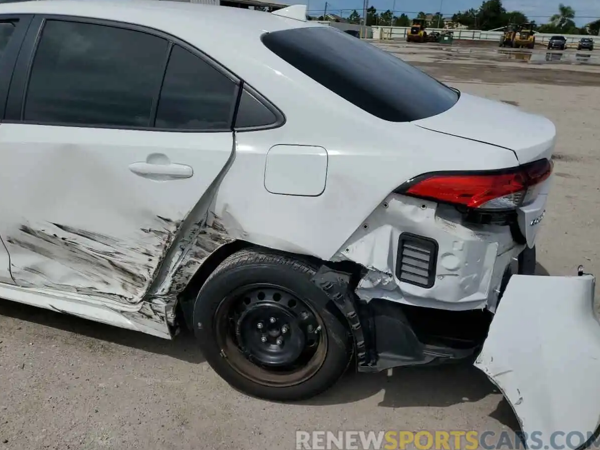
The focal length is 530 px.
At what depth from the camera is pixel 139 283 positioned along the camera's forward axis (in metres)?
2.62

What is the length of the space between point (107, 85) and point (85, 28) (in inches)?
12.7

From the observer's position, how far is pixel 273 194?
2227 mm

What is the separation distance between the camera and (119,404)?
2580mm

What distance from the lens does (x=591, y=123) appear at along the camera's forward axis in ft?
31.9

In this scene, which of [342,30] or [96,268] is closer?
[96,268]

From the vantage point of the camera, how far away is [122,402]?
259 centimetres

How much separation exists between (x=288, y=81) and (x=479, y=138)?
2.72ft

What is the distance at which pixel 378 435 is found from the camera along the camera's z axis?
7.98 feet

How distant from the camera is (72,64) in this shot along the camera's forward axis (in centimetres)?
261

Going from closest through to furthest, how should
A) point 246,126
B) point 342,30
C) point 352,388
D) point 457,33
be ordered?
point 246,126
point 352,388
point 342,30
point 457,33

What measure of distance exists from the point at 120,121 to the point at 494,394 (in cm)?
229

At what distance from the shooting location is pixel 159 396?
2643 mm

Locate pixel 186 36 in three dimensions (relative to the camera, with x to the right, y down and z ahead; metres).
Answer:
(-0.51, -0.85, 2.41)

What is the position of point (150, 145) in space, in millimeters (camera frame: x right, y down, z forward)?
(-669, -354, 2365)

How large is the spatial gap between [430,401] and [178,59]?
6.74 ft

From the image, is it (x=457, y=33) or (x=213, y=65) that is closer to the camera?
(x=213, y=65)

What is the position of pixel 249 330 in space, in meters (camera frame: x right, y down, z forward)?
(-0.24, 0.51, 2.56)

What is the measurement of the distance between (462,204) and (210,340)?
4.46 ft

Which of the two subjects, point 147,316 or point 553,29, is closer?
point 147,316

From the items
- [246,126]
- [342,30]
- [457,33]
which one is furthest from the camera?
[457,33]

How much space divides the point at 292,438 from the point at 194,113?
1.55 m

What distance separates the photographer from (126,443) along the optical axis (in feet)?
7.72
